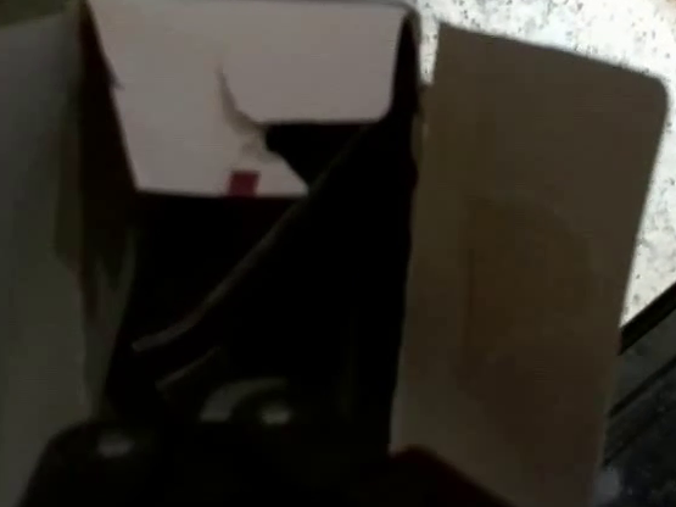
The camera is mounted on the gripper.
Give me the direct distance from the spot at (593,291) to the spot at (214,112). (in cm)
roughly 6.2cm

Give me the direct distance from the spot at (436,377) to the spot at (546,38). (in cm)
roughly 28.2cm

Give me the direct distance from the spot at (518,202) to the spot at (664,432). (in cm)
roughly 31.8cm

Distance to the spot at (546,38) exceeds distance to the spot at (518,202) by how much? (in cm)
roughly 26.8cm

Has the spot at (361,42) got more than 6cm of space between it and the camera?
yes

